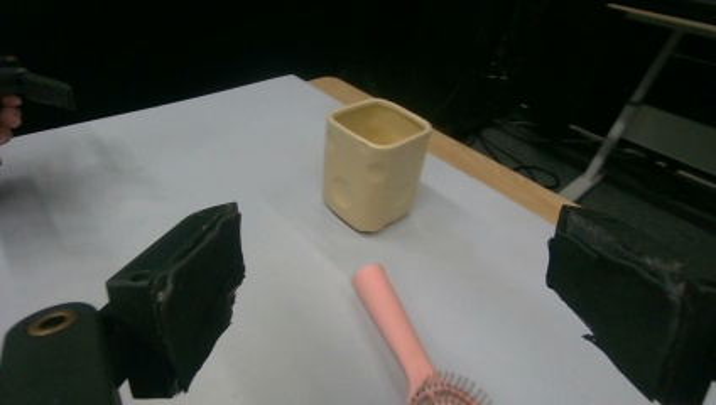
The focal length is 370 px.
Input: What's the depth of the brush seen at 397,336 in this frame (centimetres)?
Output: Approximately 27.3 centimetres
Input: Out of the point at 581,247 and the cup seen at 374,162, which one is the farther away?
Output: The cup seen at 374,162
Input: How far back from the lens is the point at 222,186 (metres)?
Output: Approximately 0.421 metres
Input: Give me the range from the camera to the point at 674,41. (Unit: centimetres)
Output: Approximately 123.7 centimetres
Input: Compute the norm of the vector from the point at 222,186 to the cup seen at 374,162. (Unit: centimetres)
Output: Approximately 19.9 centimetres
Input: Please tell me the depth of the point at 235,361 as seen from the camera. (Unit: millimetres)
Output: Approximately 269 millimetres
